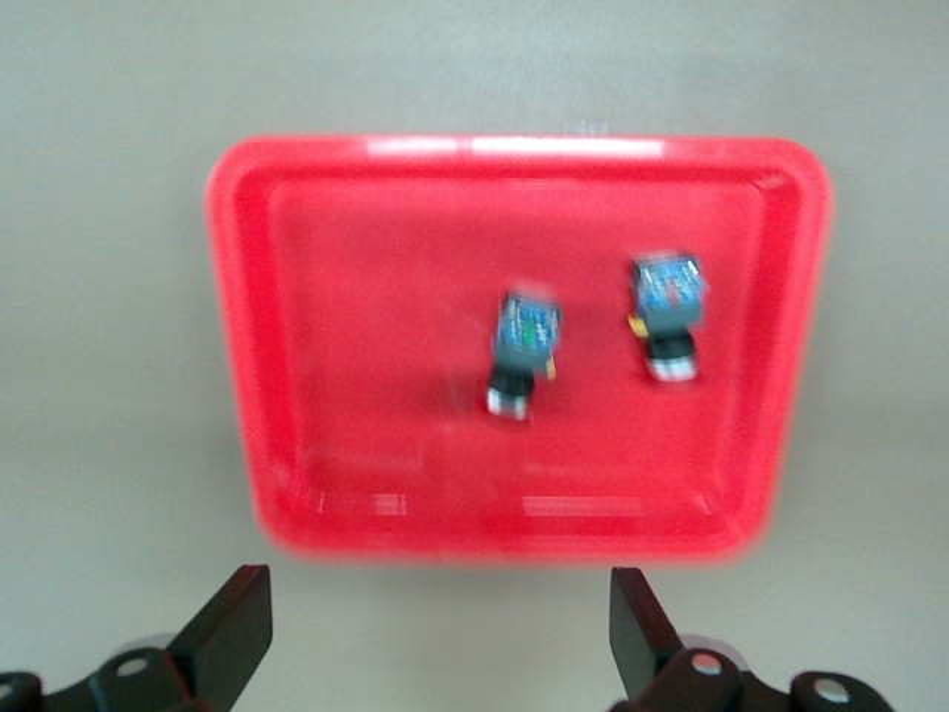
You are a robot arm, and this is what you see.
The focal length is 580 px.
For a straight-on approach to the red tray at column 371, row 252, shift the end effector 5 cm to the left and 11 cm up.
